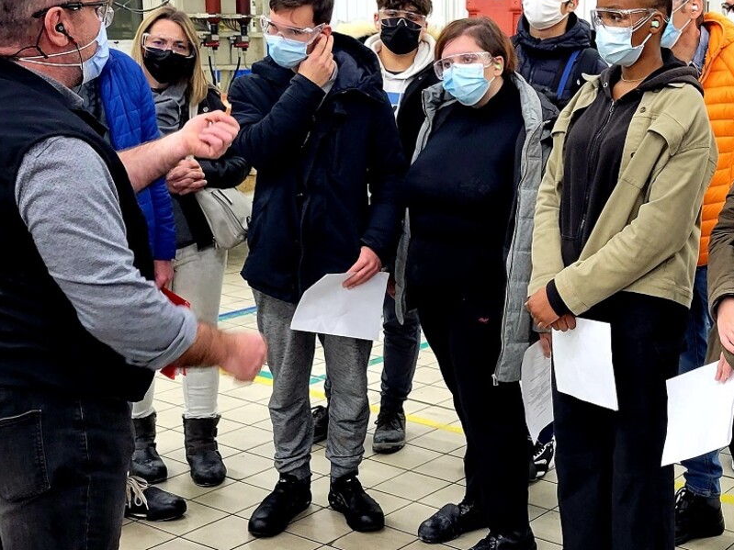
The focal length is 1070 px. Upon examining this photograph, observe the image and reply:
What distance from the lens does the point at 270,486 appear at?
3.89 metres

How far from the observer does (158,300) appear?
193 cm

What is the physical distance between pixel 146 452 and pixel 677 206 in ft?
7.16

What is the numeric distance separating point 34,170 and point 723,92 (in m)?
2.18

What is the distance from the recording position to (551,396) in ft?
10.0

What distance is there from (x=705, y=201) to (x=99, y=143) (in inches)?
78.7

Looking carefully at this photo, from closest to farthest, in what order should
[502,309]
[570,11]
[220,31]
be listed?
[502,309]
[570,11]
[220,31]

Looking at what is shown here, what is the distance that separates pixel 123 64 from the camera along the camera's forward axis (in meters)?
3.25

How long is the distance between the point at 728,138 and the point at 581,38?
724 millimetres

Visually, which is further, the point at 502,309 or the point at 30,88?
the point at 502,309

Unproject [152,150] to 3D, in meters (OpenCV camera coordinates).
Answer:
(-0.45, -0.26, 2.30)

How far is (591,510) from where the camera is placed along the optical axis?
2.75 meters

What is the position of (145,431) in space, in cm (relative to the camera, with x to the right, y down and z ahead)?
(-78, 55, 388)

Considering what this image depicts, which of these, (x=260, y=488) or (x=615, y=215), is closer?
(x=615, y=215)

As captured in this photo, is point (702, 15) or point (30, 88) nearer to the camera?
point (30, 88)

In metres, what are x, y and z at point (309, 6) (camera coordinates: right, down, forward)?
(-0.18, -0.83, 3.32)

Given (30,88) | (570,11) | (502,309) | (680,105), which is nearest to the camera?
(30,88)

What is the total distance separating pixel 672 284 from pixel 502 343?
570 mm

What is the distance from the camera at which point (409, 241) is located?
3311 millimetres

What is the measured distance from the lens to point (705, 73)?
324 cm

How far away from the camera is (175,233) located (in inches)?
135

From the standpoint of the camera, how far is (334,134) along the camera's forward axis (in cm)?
335

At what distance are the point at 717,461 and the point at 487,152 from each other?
48.0 inches
